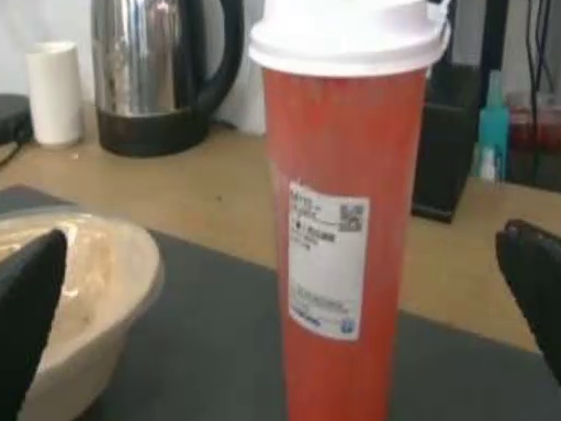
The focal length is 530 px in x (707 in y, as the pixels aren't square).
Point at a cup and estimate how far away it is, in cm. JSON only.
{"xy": [55, 88], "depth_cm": 69.7}
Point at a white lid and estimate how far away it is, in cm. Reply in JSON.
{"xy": [347, 30], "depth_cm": 22.2}
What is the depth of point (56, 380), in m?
0.27
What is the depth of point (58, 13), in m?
0.93
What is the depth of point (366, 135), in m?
0.23
